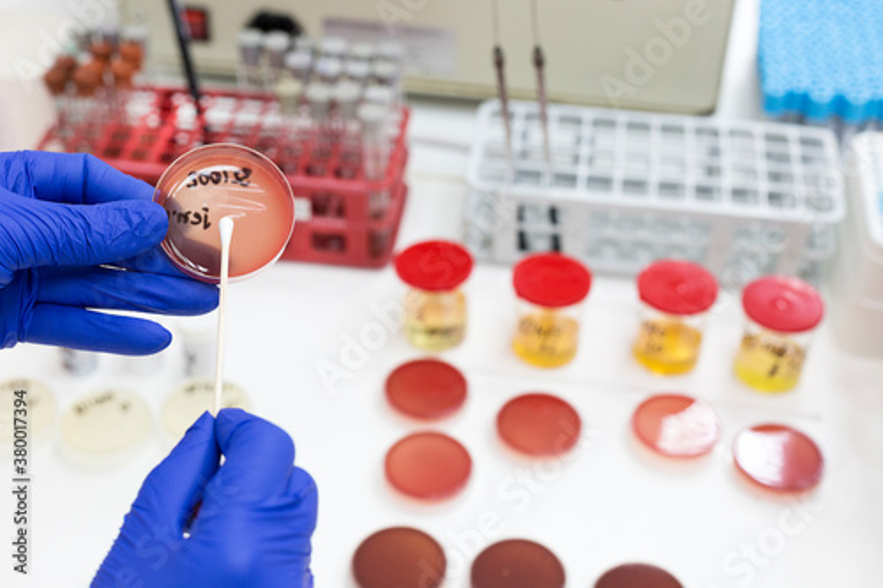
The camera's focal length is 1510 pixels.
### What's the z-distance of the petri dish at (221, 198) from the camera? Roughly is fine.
0.93 meters or so.

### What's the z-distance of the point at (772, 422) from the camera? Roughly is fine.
1.09 meters or so.

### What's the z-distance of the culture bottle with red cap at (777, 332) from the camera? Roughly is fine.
1.09 meters or so.

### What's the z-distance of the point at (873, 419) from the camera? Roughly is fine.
1.10 meters or so.

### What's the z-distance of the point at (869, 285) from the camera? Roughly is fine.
1.12 meters or so.

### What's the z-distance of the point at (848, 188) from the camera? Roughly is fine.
1.20 meters or so.

